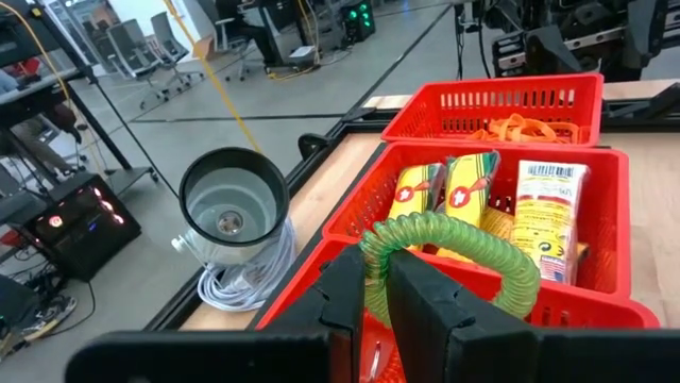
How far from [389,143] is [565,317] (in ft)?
0.598

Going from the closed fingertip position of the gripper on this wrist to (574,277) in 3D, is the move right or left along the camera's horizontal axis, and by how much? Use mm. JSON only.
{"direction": "right", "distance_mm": 108}

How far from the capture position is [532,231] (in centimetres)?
18.7

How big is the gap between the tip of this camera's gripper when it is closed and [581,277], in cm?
15.5

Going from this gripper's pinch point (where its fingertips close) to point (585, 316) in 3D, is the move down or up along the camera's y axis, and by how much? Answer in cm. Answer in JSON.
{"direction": "down", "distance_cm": 3.2}

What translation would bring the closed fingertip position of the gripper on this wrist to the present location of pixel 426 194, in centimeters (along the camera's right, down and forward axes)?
(5.0, -2.0, 13.7)

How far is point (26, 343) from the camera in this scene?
186.3 cm

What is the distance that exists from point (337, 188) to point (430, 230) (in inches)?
20.15

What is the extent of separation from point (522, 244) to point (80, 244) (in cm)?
266.0

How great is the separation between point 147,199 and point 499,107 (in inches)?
123.88

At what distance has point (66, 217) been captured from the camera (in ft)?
6.872

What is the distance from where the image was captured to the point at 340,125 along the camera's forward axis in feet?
2.542

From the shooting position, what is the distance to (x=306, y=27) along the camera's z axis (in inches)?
191.63

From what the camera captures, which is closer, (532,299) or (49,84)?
(532,299)

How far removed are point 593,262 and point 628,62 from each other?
26.7cm

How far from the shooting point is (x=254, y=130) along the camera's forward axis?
3.425m

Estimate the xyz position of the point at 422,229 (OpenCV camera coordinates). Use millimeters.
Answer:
(22, 9, 96)

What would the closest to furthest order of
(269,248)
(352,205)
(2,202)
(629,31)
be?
(352,205) → (629,31) → (269,248) → (2,202)

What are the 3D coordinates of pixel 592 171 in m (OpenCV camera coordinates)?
(0.153, -0.014, 0.209)

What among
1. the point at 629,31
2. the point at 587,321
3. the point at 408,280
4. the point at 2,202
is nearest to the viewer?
the point at 408,280

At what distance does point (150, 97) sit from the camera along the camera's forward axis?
546.2 cm

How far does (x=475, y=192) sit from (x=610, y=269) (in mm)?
80

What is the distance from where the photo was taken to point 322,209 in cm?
56.8

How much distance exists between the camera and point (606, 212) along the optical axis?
19.2 centimetres

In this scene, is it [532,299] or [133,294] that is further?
[133,294]

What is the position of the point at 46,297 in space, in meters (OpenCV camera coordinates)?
(-1.855, 0.637, 2.127)
